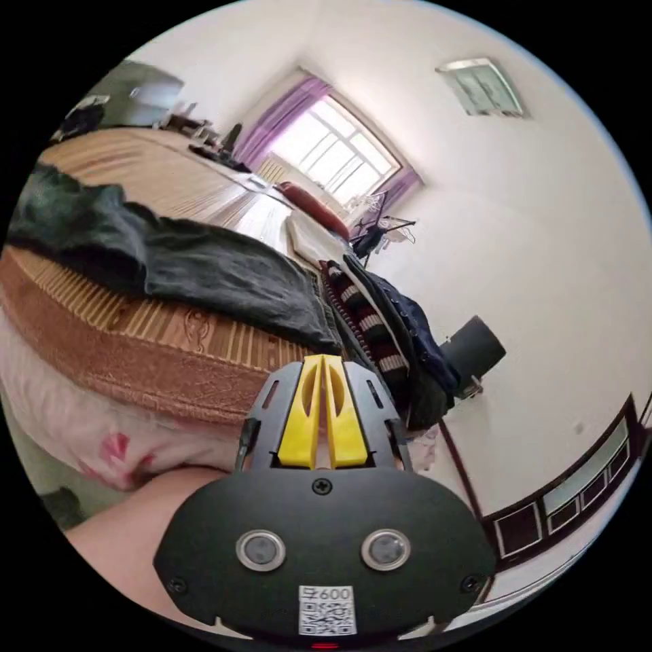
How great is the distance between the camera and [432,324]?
232.0 centimetres

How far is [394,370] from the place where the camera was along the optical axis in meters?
0.394

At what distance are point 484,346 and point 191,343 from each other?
203.1 centimetres

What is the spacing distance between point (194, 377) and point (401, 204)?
196.61 inches

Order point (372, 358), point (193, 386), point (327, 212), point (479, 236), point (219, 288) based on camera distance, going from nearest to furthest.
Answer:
point (193, 386) < point (219, 288) < point (372, 358) < point (327, 212) < point (479, 236)

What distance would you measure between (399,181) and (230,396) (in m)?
4.934

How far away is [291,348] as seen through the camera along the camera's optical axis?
0.306 metres

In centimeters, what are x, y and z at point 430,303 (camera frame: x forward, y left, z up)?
(247.8, -146.3, 46.2)

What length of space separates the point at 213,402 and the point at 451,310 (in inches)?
106.06

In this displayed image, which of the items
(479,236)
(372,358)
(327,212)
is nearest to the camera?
(372,358)

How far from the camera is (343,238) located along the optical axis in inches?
63.37

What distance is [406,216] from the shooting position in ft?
11.305

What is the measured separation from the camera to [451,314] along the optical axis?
2.171 metres

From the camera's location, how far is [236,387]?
20.3 cm

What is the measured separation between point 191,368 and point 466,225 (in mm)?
3634

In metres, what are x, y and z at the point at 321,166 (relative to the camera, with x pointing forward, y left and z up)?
(3.233, 0.125, 3.693)

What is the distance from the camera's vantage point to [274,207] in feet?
2.770

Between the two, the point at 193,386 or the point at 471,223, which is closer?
the point at 193,386

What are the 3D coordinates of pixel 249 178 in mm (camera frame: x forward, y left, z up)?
(1070, 574, 1161)

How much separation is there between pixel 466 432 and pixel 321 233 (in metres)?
2.414

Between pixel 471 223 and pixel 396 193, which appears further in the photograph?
pixel 396 193

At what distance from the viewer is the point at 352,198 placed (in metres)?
3.443

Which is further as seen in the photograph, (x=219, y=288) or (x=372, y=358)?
(x=372, y=358)
